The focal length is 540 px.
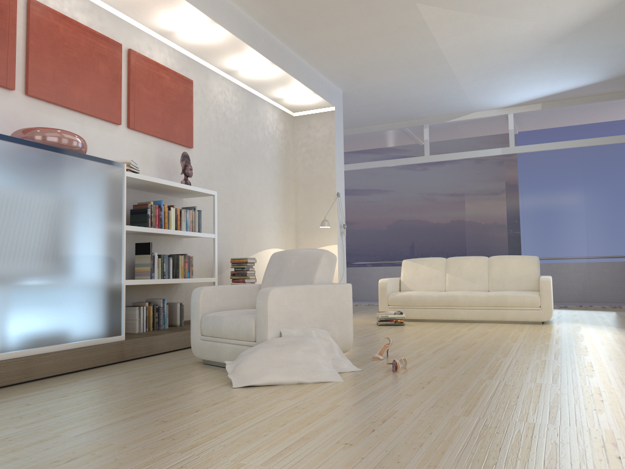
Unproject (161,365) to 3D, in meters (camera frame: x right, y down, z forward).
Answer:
(-1.12, 0.97, 4.00)

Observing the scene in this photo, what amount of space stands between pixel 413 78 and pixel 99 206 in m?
5.63

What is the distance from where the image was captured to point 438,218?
1584 centimetres

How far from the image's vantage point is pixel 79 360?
12.4 ft

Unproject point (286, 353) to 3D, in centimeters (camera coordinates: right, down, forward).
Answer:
(-16, 73, 334)

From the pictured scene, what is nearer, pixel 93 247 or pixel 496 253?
pixel 93 247

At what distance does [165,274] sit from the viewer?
201 inches

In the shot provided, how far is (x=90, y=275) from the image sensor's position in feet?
13.0

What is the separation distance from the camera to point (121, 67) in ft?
17.1

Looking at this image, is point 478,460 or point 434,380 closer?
point 478,460

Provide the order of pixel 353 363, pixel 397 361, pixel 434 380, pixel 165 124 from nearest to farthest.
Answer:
pixel 434 380 < pixel 397 361 < pixel 353 363 < pixel 165 124

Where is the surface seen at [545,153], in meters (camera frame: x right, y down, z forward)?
(4.10, -1.42, 9.52)

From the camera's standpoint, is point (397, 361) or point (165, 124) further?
point (165, 124)

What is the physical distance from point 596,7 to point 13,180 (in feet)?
20.2

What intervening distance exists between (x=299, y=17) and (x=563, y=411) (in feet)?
16.8

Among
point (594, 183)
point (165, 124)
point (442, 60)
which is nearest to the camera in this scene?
point (165, 124)

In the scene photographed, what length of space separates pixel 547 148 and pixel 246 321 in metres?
7.69

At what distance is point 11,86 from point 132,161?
1.08 m

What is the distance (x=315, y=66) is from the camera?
7.66 meters

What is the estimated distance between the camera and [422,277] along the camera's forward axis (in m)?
7.69

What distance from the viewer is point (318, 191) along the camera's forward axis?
27.7ft

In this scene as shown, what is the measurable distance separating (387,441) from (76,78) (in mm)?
4124

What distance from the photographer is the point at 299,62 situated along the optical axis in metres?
7.33
